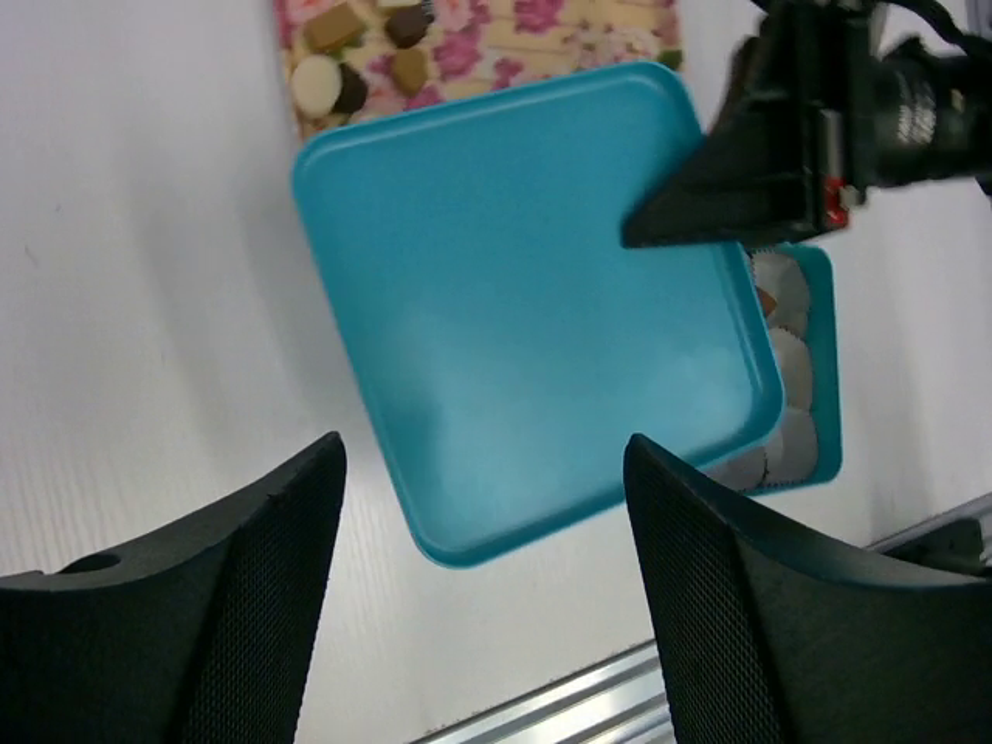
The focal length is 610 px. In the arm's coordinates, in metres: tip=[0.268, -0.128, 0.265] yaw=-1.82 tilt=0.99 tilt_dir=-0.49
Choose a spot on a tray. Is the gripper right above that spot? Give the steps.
Tray: at (515, 341)
Where the gripper would land: (395, 438)
Offset right in the image ≈ 0.050 m
Offset up in the image ≈ 0.042 m
Image right, in the arm's axes = (cos(yaw), sin(yaw)) = (cos(-1.82), sin(-1.82)) = (-0.247, -0.969)
Image up, in the arm's axes = (-sin(yaw), cos(yaw)) = (0.969, -0.247)
Move = offset right × image right + offset up × image up = 0.050 × (-0.247, -0.969) + 0.042 × (0.969, -0.247) = (0.028, -0.059) m
New position = tip + move = (0.268, -0.128) + (0.028, -0.059) = (0.296, -0.187) m
Distance to move = √(0.028² + (-0.059)²) = 0.065 m
Lined up (within 0.02 m)? 0.065 ≥ 0.02, so no
